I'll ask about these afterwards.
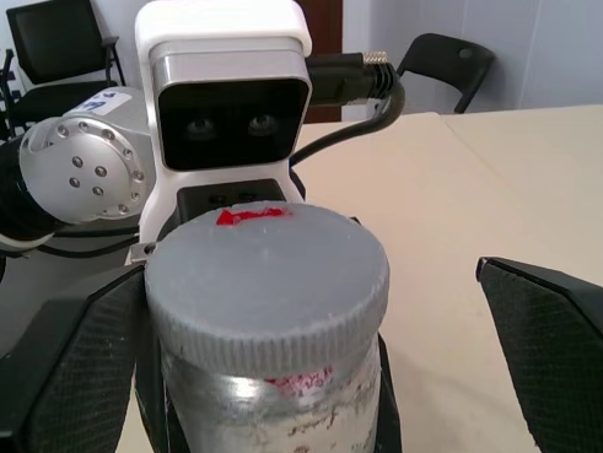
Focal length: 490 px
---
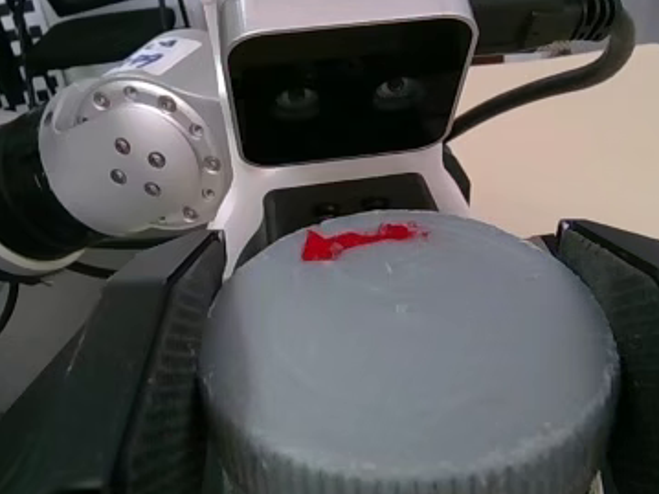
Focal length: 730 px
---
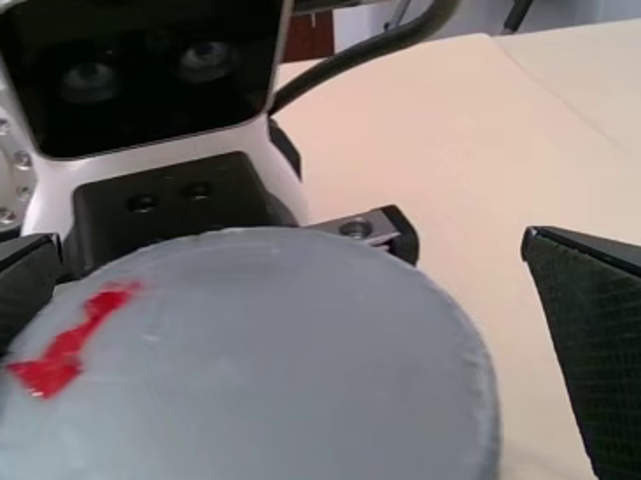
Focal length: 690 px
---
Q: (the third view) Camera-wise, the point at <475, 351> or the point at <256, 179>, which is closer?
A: It's the point at <475, 351>.
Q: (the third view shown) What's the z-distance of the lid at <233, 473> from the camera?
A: The depth is 58 millimetres.
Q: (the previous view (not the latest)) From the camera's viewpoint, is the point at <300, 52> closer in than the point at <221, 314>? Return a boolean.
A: false
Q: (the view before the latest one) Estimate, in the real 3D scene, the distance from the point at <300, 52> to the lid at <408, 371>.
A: Approximately 60 millimetres.
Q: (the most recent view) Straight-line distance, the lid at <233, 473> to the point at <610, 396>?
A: Estimated: 48 millimetres.
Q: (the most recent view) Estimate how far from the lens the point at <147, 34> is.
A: I'd estimate 93 millimetres.
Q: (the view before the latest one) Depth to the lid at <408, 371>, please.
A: Roughly 75 millimetres.
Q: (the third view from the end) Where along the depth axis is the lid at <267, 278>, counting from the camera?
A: About 87 millimetres from the camera.
